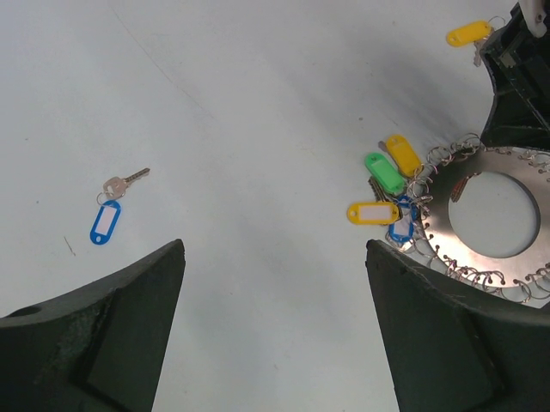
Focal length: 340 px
(1) Suppose someone exchanges the positions of the blue-tagged key at [109, 210] and the yellow-tagged key at [398, 146]; where would the blue-tagged key at [109, 210] sit relative to the yellow-tagged key at [398, 146] in the photo, left or right?
[A] right
[B] left
Solution: [A] right
(2) After a 90-degree counterclockwise rotation of the image, is the small key at [115, 186] positioned above or below the yellow tag at [476, 30]?
[A] above
[B] below
Solution: [B] below
(3) Relative to the green tag at [376, 163], is the camera's pointing error a leftward one?
[A] yes
[B] no
Solution: [A] yes
(4) If someone accidentally deleted half the image and the small key at [115, 186] survived, which half went, left or right?
[A] right
[B] left
Solution: [A] right
(5) Should I advise someone starting from the blue-tagged key at [109, 210] to search to the right in the image for the green tag at [376, 163]?
[A] yes
[B] no
Solution: [A] yes
(6) The yellow-tagged key at [398, 146] should sit in the middle of the final image. Adding canvas is not allowed, only trimming: which side, left or right?
[A] left
[B] right
Solution: [A] left
